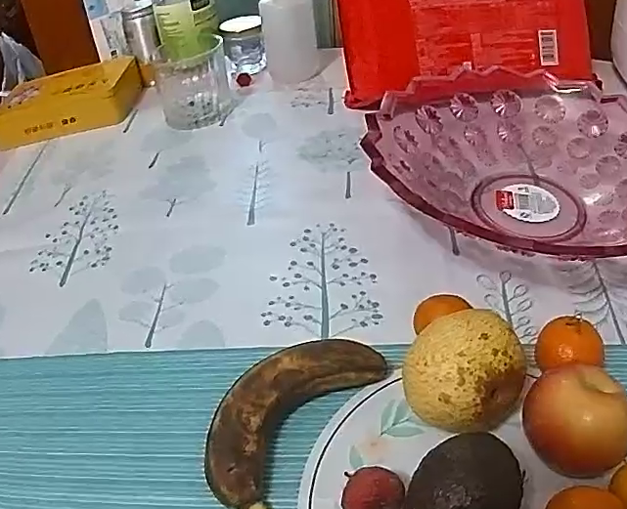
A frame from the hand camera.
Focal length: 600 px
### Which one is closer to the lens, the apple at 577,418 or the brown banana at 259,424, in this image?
Should be the apple.

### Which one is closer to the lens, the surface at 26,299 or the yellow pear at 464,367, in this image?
Should be the yellow pear at 464,367.

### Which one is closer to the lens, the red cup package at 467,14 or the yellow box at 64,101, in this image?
Should be the red cup package.

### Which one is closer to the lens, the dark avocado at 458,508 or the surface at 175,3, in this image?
Should be the dark avocado at 458,508.

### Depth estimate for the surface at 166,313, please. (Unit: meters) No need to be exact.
Depth: 0.44 meters.

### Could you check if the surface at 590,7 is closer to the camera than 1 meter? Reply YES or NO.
YES

